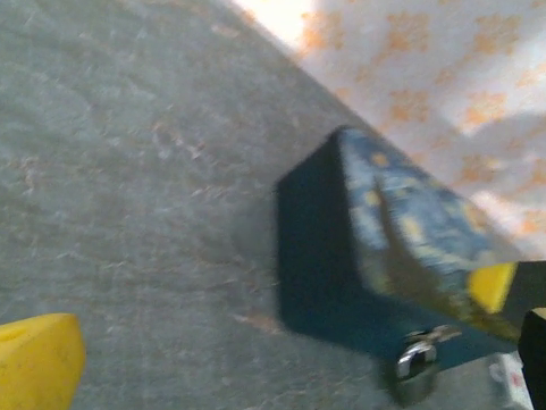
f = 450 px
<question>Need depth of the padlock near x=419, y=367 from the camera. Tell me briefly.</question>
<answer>Maybe 29.1 cm.</answer>
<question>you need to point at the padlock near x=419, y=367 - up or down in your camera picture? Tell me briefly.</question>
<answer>Down, in the camera frame.</answer>
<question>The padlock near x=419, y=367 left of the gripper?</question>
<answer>no</answer>
